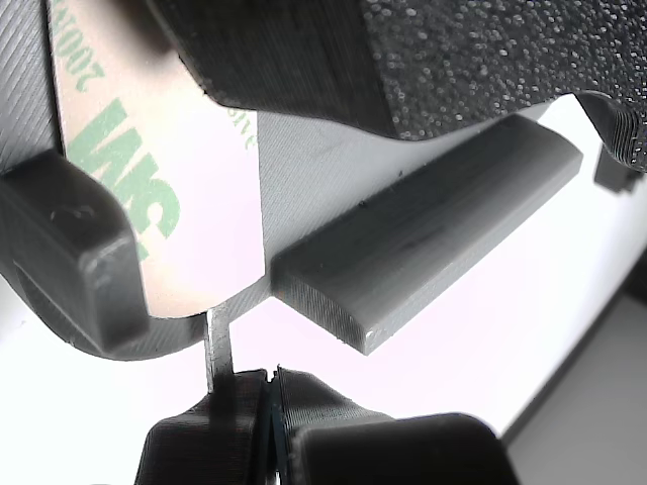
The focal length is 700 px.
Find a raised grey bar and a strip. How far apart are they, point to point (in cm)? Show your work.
Raised grey bar: at (425, 233), depth ≈ 12.9 cm
Strip: at (153, 181), depth ≈ 8.8 cm
Offset across the image ≈ 4.1 cm
Depth offset = 12.9 − 8.8 = 4.1 cm
Straight-line distance = √(offset across the image² + depth offset²) = √(4.1² + 4.1²) = 5.8 cm
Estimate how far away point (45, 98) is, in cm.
7.0
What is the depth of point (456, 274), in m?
0.130
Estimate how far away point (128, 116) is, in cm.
7.9
